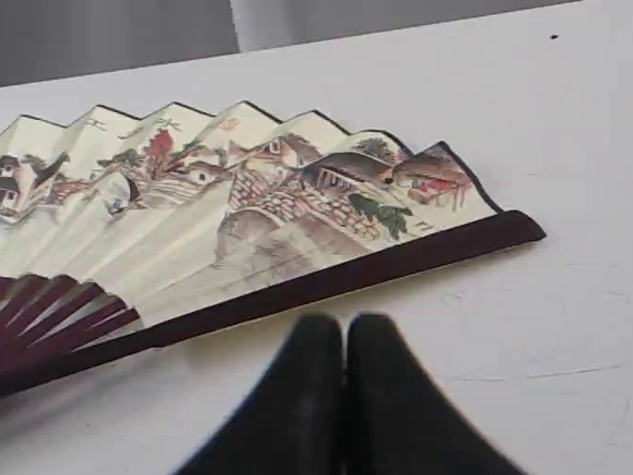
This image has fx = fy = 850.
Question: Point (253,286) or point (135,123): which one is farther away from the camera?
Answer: Point (135,123).

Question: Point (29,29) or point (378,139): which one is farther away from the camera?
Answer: Point (29,29).

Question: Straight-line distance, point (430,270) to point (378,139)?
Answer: 13.0 centimeters.

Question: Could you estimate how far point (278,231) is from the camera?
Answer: 46.4 centimeters.

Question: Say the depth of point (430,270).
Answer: 42.9 centimeters.

